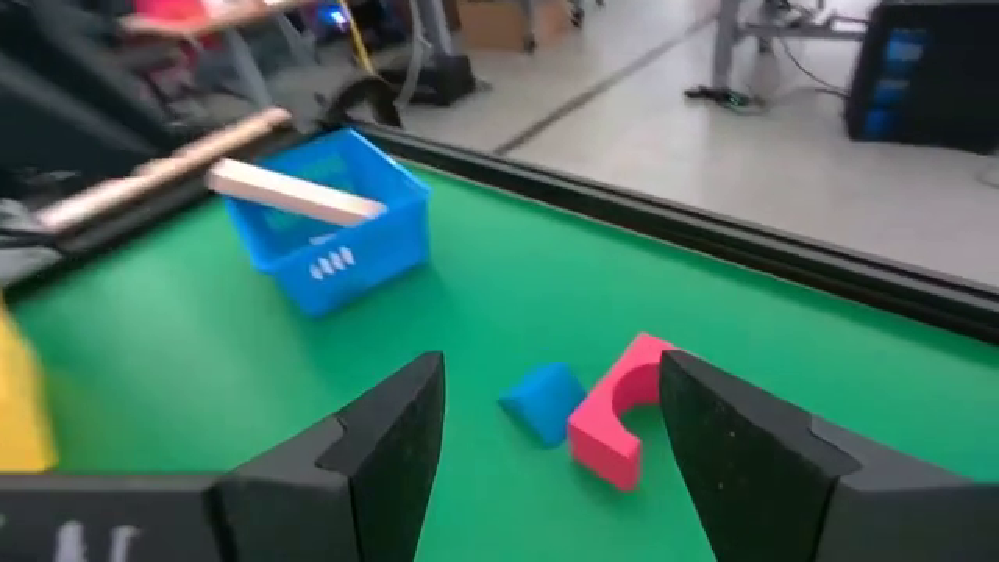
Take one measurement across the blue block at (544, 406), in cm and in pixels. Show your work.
True size ≈ 3.7 cm
Opposite edges: (523, 428), (576, 375)
Size in pixels = √((576 − 523)² + (428 − 375)²) = 75 px
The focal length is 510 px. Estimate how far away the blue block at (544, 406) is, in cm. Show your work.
Depth = focal length × true size ÷ size in pixels = 510 × 3.7 ÷ 75 = 25.2 cm
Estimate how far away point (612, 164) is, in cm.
198.0
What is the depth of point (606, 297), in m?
0.30
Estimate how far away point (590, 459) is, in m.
0.22
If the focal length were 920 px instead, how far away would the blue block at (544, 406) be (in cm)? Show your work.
Depth = focal length × true size ÷ size in pixels = 920 × 3.7 ÷ 75 = 45.4 cm
